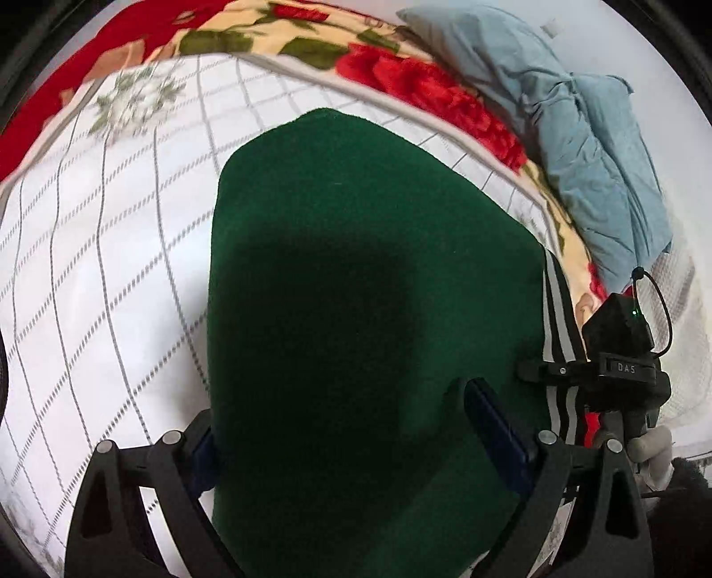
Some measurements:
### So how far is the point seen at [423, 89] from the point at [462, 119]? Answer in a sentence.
The segment joining the point seen at [423, 89] and the point at [462, 119] has a length of 0.095 m.

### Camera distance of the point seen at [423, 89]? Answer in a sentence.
The depth of the point seen at [423, 89] is 0.384 m.

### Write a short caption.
A dark green cloth with striped trim lies on a white patterned sheet in front of a gripper.

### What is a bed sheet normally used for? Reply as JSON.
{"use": "covering a mattress"}

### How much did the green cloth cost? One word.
Unknown

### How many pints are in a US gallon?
There are 8 pints in a US gallon.

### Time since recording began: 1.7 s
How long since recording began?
It has been 1.7 s since recording began.

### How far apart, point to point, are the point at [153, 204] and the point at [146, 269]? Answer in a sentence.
A straight line from the point at [153, 204] to the point at [146, 269] would be 0.055 m long.

